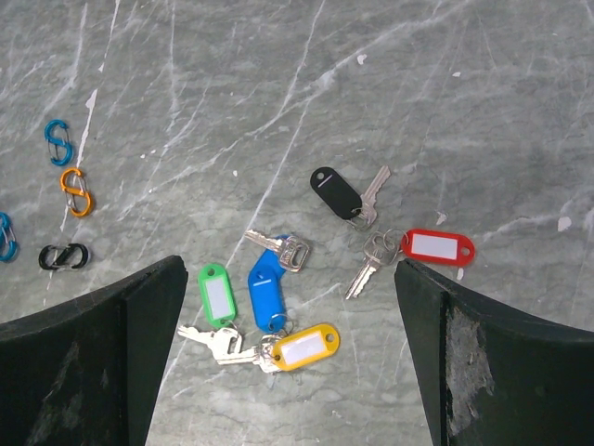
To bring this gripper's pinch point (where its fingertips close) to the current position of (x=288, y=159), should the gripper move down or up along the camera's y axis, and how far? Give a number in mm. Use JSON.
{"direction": "up", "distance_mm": 66}

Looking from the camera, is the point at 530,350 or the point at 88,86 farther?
the point at 88,86

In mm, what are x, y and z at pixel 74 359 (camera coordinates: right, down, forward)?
(-49, 30, 77)

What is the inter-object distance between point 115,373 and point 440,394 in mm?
88

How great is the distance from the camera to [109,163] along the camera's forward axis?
1.094 feet

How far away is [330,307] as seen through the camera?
0.261 metres

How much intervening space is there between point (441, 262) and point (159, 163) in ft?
0.808

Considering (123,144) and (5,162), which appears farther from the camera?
(5,162)

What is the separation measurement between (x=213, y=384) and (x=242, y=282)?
0.076 metres

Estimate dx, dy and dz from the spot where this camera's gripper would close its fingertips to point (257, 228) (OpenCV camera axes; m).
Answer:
(-0.033, -0.011, 0.138)

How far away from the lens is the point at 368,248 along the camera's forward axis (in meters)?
0.264

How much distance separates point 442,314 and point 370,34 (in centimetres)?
27.6

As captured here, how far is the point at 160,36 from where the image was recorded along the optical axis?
35.6 centimetres

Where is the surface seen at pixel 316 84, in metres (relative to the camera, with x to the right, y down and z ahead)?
(0.010, -0.114, 0.306)

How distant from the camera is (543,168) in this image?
0.825 ft

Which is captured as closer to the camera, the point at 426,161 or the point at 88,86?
the point at 426,161

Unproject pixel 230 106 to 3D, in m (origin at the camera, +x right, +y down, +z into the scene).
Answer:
(-0.064, -0.100, 0.319)

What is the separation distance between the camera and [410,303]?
12.6cm

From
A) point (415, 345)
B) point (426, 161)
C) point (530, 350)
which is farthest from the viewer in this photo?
point (426, 161)

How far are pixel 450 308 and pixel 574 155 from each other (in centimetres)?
22.7

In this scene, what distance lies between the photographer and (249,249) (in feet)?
0.934

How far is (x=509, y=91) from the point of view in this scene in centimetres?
26.9

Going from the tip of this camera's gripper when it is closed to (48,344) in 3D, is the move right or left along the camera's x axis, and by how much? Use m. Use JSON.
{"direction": "left", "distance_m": 0.047}

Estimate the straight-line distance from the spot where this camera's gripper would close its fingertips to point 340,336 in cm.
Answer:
12.7

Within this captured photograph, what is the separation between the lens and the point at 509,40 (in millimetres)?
278

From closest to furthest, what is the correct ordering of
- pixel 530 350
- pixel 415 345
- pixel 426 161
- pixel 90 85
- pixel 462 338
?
1. pixel 530 350
2. pixel 462 338
3. pixel 415 345
4. pixel 426 161
5. pixel 90 85

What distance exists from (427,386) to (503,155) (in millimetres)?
206
